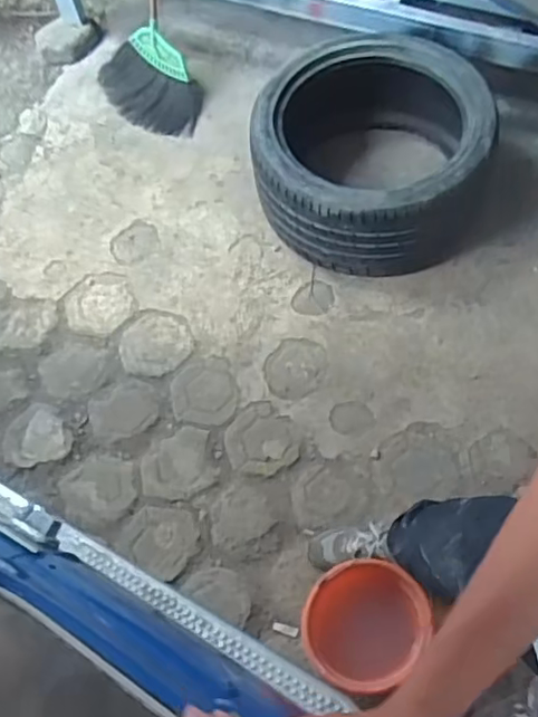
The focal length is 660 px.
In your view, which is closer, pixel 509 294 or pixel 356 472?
pixel 356 472

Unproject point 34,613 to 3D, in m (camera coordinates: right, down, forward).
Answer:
(-0.186, 0.207, 0.529)

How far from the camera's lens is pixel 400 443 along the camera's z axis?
1.536 meters

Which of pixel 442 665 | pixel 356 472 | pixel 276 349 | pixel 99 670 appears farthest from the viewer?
pixel 276 349

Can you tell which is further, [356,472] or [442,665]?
[356,472]

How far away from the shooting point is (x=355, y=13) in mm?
1837

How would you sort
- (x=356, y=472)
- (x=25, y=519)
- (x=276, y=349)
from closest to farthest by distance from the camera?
(x=25, y=519) < (x=356, y=472) < (x=276, y=349)

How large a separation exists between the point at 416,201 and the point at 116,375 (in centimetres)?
84.5

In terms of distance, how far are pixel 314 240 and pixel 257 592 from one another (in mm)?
864

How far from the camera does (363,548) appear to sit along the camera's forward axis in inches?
51.66

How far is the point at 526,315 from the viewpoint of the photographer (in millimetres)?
1669

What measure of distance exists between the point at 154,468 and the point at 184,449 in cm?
8.2

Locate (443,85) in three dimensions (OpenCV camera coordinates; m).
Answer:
(0.447, -0.674, 1.721)

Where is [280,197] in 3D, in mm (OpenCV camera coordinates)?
(37, -379, 1661)

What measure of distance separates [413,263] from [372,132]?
0.500 m

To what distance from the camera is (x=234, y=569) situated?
1425 millimetres

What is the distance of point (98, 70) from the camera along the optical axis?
2.300m

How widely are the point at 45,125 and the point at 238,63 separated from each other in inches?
25.25

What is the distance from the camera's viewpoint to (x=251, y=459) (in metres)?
1.537

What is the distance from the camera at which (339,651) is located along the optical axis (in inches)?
46.95

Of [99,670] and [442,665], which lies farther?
[99,670]

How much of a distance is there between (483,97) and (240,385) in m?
0.904

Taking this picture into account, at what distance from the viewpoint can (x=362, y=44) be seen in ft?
5.957
